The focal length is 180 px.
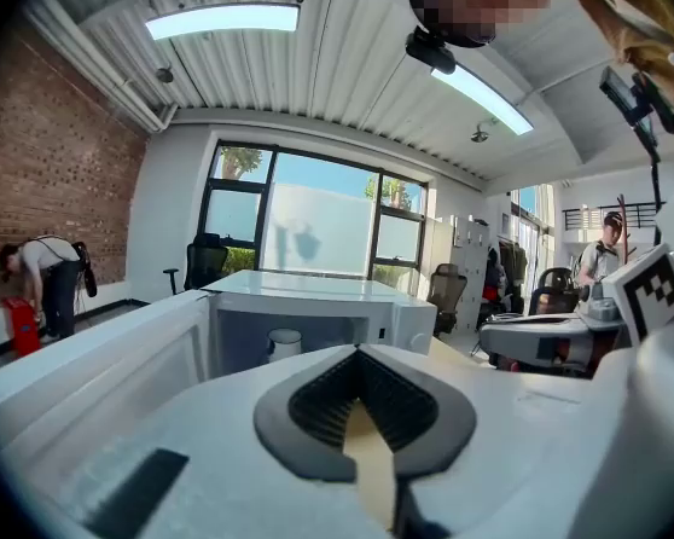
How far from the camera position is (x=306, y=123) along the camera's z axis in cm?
204.2

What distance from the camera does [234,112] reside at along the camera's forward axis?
5.915 ft

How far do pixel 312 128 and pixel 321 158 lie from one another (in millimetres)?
483

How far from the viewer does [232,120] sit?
1818 mm

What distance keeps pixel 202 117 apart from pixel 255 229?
177.1 cm

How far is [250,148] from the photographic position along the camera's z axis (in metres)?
2.25

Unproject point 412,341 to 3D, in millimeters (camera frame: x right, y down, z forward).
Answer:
(158, 155, 357)

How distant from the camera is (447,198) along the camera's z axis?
8.582 ft

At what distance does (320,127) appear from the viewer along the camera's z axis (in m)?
2.09

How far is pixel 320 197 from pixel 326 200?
0.312 feet

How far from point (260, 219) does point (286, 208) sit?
40.1 cm

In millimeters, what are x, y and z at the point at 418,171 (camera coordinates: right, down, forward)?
(1304, -1583, 2526)

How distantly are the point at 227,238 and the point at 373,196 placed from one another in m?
2.26

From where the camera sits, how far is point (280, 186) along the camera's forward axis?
240.3 centimetres

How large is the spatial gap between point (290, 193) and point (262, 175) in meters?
0.49

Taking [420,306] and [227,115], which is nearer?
[420,306]

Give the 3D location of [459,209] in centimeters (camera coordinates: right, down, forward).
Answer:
(211.9, -102.2, 266.7)

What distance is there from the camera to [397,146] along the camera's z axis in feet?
7.66

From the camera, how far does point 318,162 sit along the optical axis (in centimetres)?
247.5
